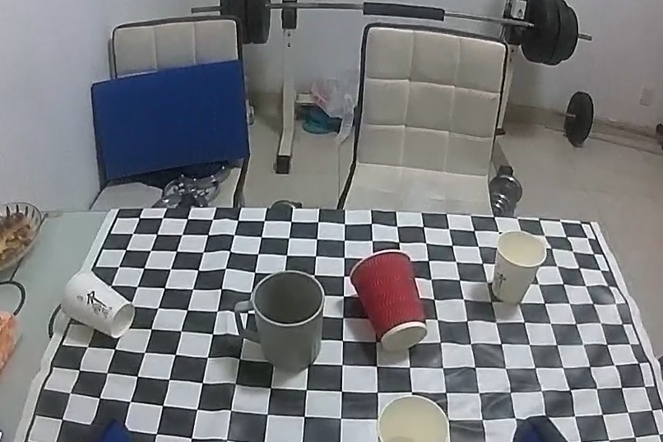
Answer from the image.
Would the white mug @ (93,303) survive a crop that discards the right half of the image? Yes.
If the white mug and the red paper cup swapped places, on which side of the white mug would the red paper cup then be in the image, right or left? Left.
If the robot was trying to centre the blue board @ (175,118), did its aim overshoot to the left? No.
